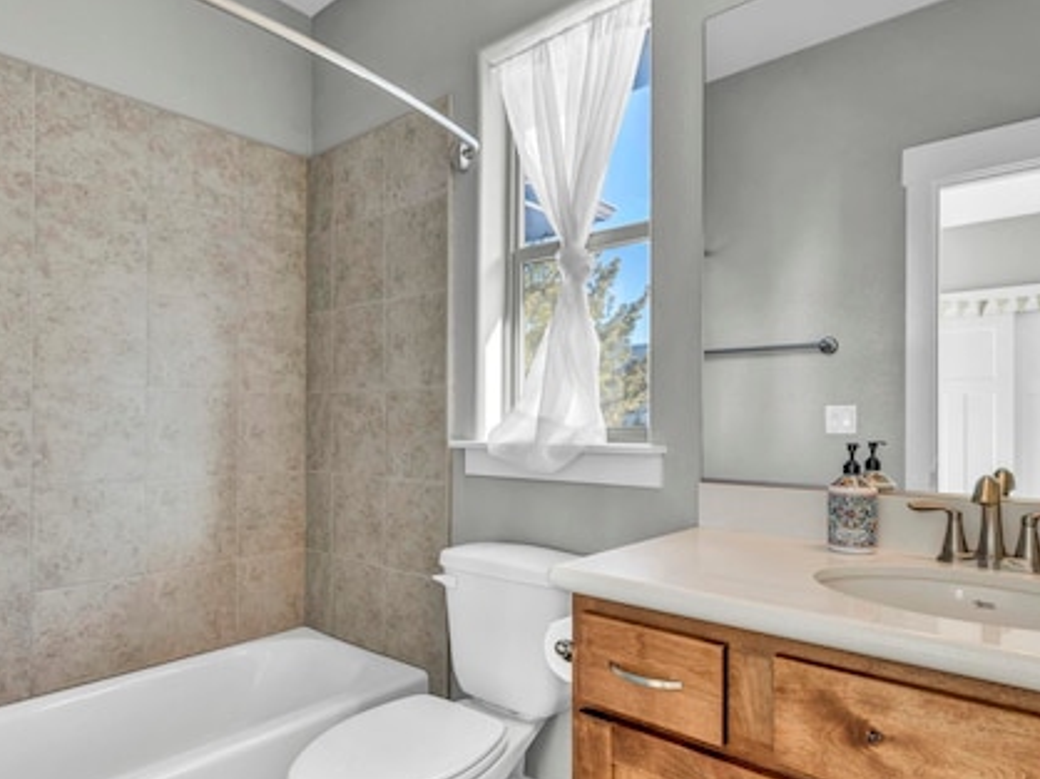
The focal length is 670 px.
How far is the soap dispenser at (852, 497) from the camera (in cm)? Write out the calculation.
Endpoints: (853, 442), (852, 553)
True span ~ 20.1 cm
Apparent span = sqrt((853 - 852)**2 + (553 - 442)**2) = 111 px
Depth = focal length * true span / apparent span = 670 * 20.1 / 111 = 121.3 cm
